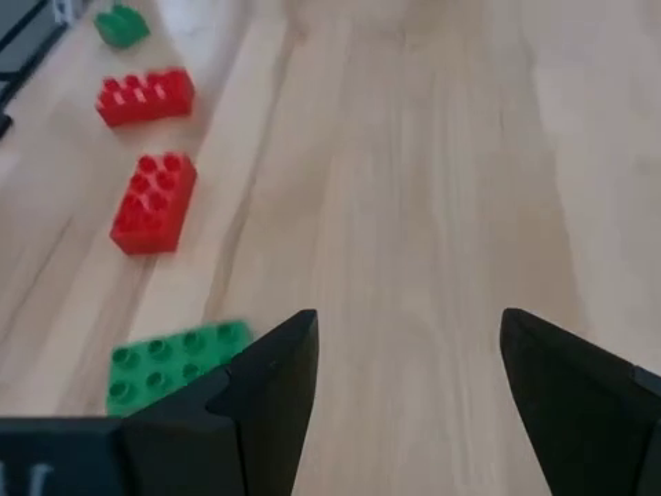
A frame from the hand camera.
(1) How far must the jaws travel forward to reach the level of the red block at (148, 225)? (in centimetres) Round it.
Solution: approximately 14 centimetres
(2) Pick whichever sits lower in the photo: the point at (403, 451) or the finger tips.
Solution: the point at (403, 451)
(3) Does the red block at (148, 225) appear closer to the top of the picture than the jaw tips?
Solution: yes
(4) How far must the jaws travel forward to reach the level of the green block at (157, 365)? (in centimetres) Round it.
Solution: approximately 7 centimetres
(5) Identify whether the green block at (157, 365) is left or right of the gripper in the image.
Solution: left
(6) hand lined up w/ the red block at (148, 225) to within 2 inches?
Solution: no
